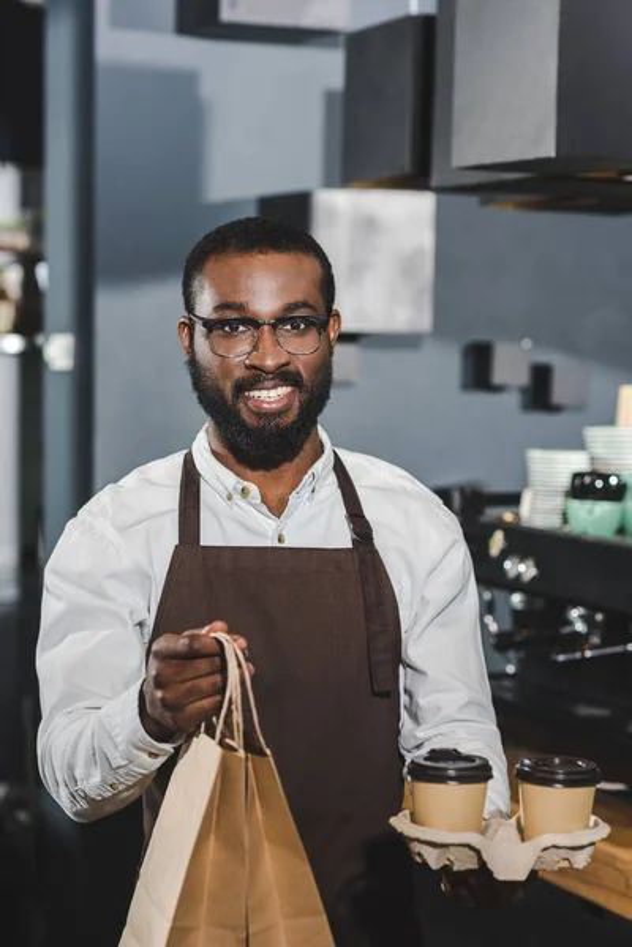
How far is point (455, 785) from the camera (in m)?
2.05
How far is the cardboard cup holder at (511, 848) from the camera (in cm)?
205.0
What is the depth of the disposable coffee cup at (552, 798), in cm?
207.1
